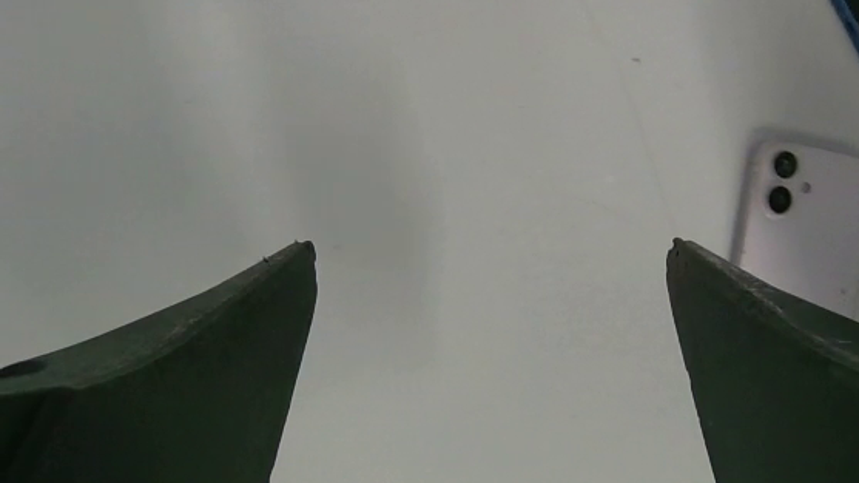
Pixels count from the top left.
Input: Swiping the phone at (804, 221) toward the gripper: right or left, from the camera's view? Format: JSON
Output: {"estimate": "left"}
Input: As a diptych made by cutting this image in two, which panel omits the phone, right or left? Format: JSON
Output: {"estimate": "left"}
